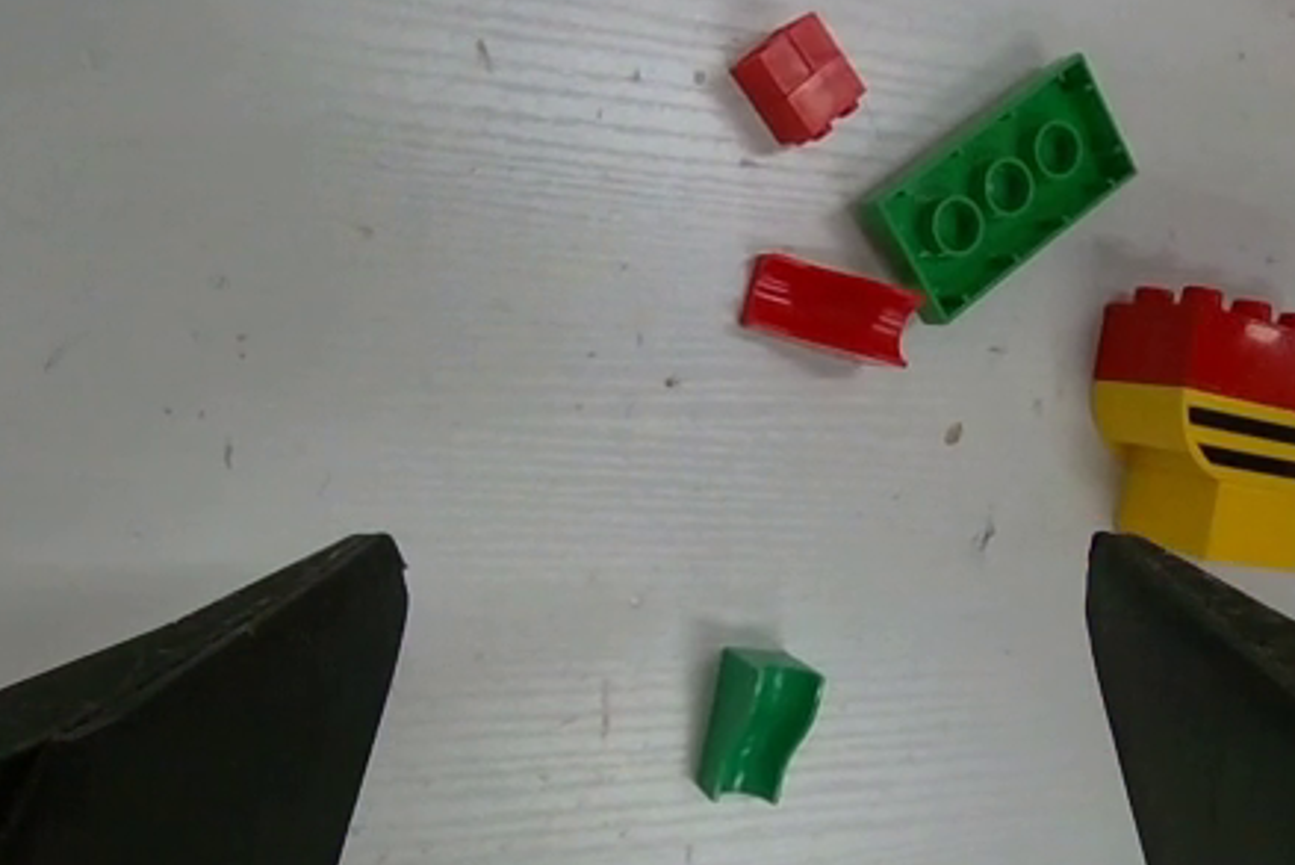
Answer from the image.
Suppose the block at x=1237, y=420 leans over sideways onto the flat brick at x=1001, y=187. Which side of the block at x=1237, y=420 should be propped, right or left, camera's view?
left

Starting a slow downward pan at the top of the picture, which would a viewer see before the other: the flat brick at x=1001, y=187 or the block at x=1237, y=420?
the flat brick

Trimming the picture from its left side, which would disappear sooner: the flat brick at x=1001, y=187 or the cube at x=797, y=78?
the cube

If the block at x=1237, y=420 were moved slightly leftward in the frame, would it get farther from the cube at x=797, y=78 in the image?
no

